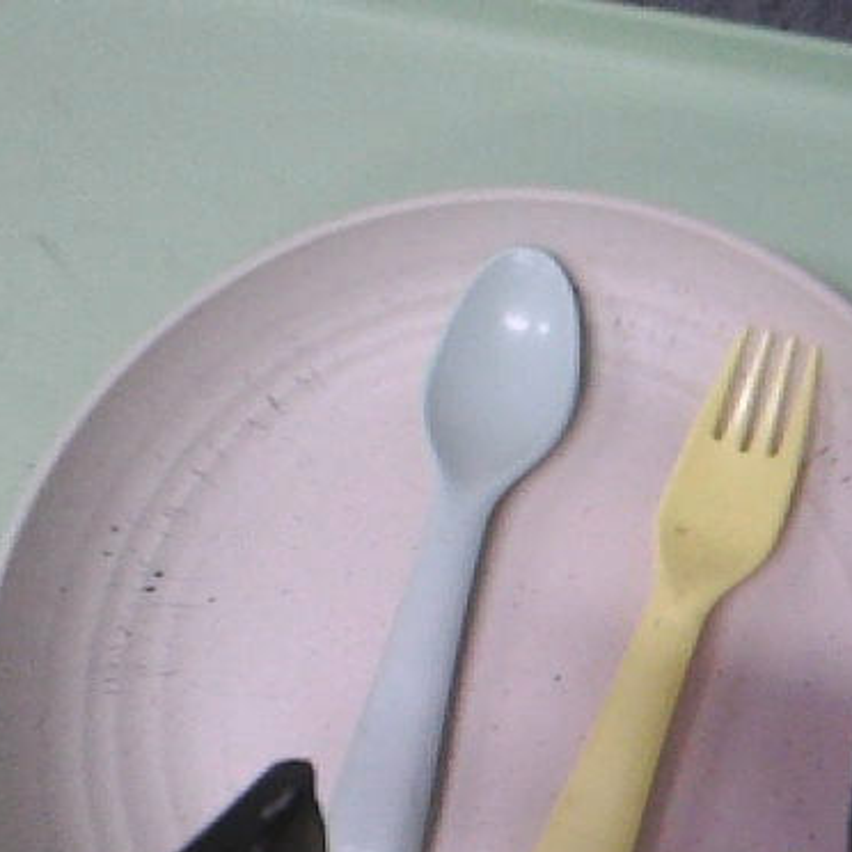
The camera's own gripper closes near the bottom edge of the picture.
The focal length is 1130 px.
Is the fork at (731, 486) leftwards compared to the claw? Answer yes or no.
no
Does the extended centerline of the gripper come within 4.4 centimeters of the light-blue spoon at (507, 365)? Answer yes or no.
yes
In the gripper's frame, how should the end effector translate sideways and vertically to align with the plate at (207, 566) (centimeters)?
8.4 centimeters left and 2.3 centimeters down
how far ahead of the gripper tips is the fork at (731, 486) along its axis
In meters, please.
0.126 meters
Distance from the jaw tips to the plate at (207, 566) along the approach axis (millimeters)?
126 millimeters
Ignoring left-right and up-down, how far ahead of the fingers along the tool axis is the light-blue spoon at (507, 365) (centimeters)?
14.2 centimeters
